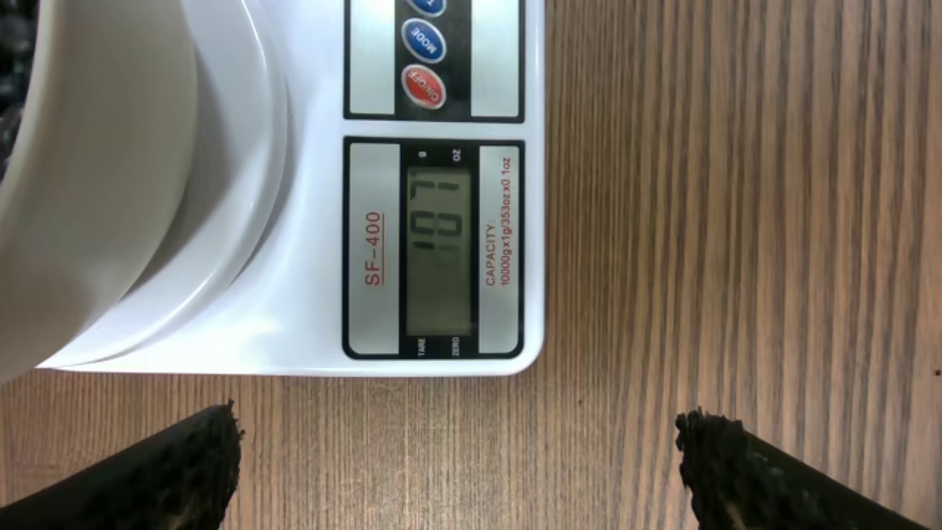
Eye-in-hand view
**Question:** Gripper needs to face the display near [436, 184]. What's the shift across and up/down? In mm, please. Answer in a sentence.
**Answer:** Aligning the claw with the display in the end effector's frame takes 11 mm to the left and 30 mm up.

**Question:** Gripper needs to face the bowl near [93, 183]. What's the shift across and up/down? In mm, please. Answer in a sentence.
**Answer:** Aligning the claw with the bowl in the end effector's frame takes 58 mm to the left and 52 mm up.

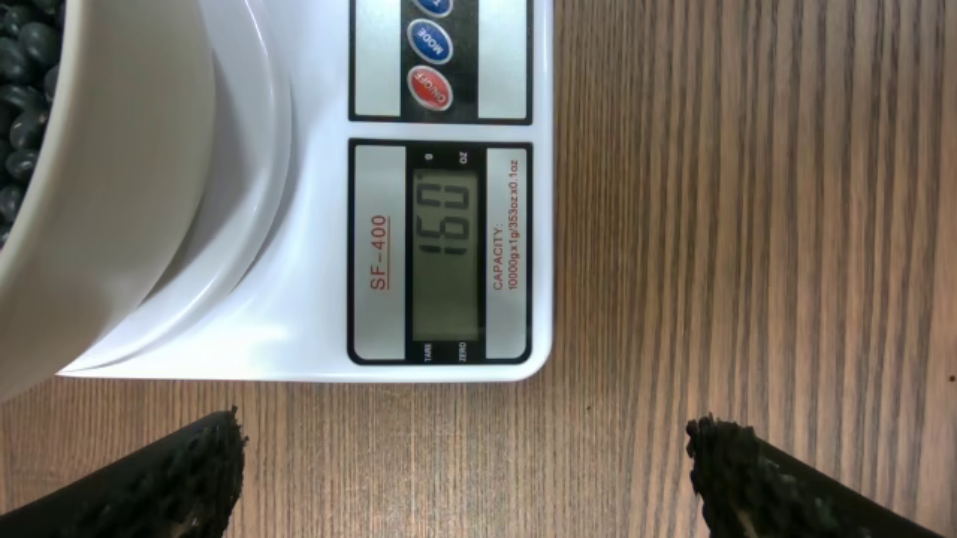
**Question:** Gripper needs to face the scale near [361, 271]. What's the shift across and up/down? In mm, please. Answer in a sentence.
**Answer:** Aligning the claw with the scale in the end effector's frame takes 35 mm to the left and 8 mm up.

**Question:** Gripper needs to face the bowl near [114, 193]. What's the shift across and up/down? In mm, please. Answer in a sentence.
**Answer:** Aligning the claw with the bowl in the end effector's frame takes 59 mm to the left and 49 mm up.

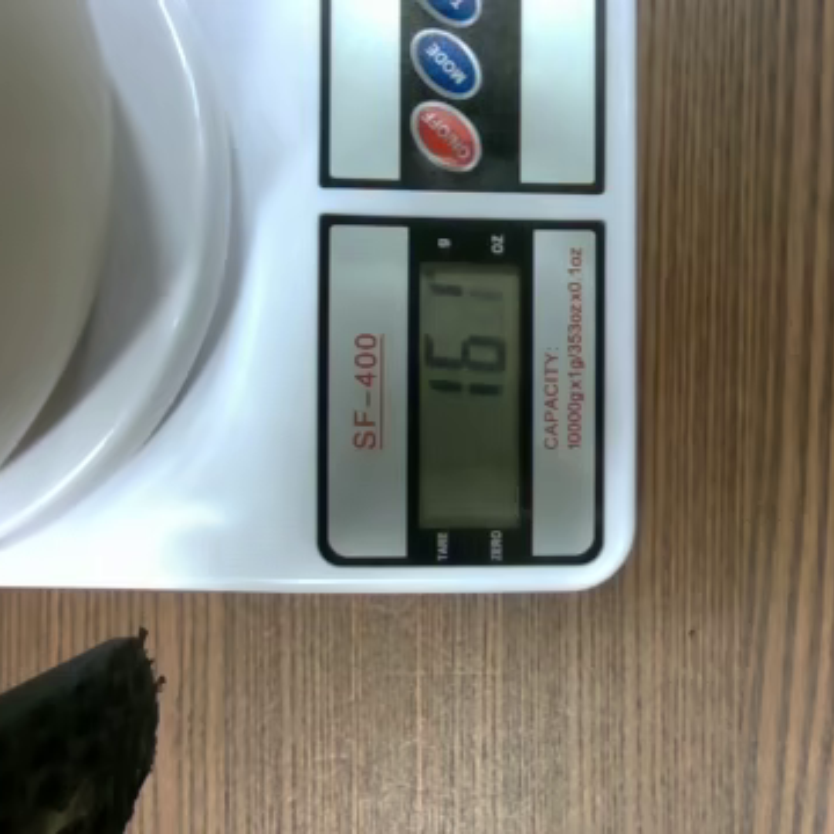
**Question:** Gripper needs to face the display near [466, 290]. What's the shift across and up/down? In mm, please. Answer in a sentence.
**Answer:** Aligning the claw with the display in the end effector's frame takes 11 mm to the left and 30 mm up.

**Question:** Gripper needs to face the scale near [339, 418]. What's the shift across and up/down? In mm, please. Answer in a sentence.
**Answer:** Aligning the claw with the scale in the end effector's frame takes 35 mm to the left and 8 mm up.

